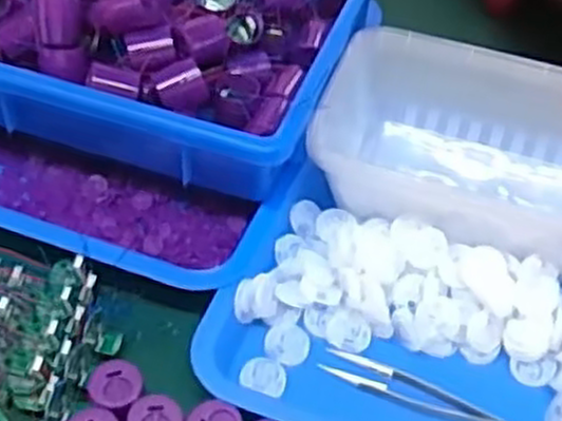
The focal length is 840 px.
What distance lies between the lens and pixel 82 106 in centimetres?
52.3

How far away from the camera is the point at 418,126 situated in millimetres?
613

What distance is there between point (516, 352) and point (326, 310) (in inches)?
4.46

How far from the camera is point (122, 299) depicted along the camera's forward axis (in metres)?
0.506

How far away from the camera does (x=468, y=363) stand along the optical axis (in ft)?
1.634

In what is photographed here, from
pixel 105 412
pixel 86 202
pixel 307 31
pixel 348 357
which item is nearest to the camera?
pixel 105 412

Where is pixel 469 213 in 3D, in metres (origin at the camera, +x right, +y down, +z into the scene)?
(0.119, 0.002, 0.533)

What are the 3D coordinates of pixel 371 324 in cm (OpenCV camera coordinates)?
(5.4, 6.8, 50.2)

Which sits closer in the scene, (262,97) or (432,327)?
(432,327)

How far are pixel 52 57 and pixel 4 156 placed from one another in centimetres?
9.6

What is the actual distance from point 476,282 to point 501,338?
36 mm

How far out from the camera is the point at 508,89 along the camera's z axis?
1.933ft

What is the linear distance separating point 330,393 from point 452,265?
110 millimetres

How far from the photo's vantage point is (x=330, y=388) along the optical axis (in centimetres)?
47.8

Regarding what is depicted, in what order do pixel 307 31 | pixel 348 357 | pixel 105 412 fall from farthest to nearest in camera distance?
pixel 307 31 > pixel 348 357 > pixel 105 412

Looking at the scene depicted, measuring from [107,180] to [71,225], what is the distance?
42mm

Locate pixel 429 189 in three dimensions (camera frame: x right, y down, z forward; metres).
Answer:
(0.094, -0.013, 0.536)

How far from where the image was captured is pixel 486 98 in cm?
59.7

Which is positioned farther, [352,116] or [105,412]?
[352,116]

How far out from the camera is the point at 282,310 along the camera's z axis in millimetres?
508

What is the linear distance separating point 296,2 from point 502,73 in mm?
155

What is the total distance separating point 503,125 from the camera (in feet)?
1.967

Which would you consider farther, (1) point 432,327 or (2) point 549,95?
(2) point 549,95
